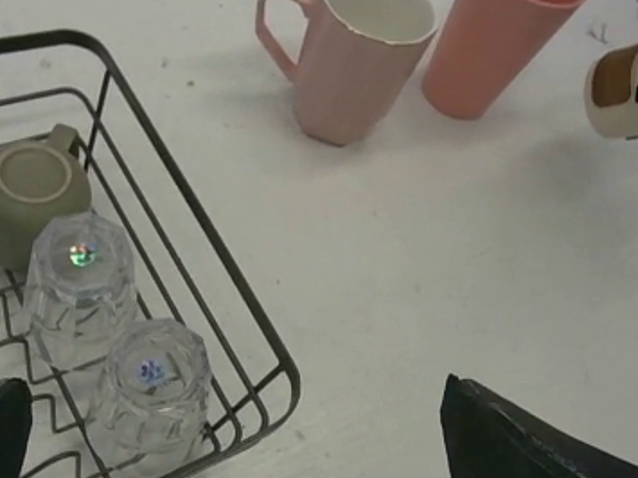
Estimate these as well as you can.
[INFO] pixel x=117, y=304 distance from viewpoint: 34.2 centimeters.
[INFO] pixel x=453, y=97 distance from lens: 59.4 centimeters.
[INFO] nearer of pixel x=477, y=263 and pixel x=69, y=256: Pixel x=69, y=256.
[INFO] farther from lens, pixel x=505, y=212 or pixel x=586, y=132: Pixel x=586, y=132.
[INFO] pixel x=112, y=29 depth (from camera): 55.3 centimeters.
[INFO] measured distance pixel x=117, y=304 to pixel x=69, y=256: 3.4 centimeters.
